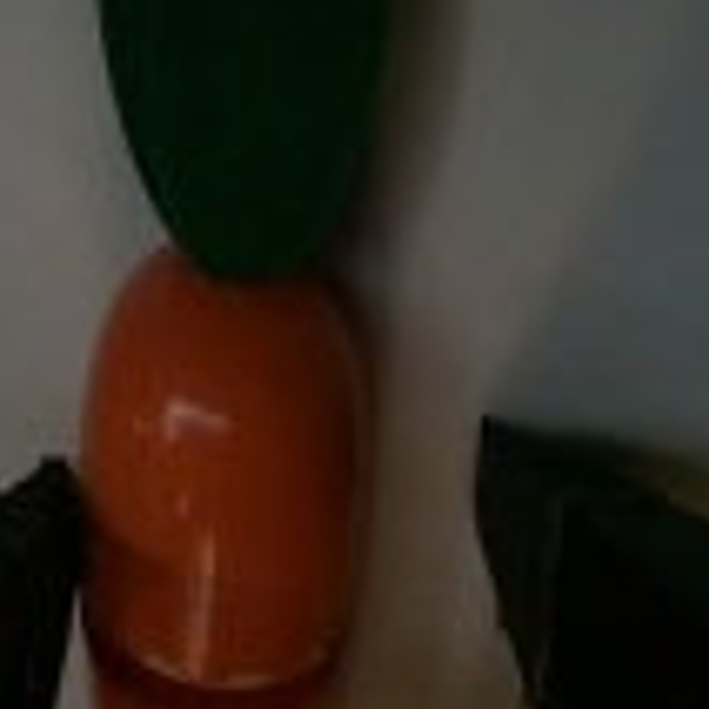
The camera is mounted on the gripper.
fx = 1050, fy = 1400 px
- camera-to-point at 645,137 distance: 14.2 cm
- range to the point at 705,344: 15.1 cm
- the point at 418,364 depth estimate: 16.5 cm
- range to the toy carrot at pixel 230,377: 13.3 cm
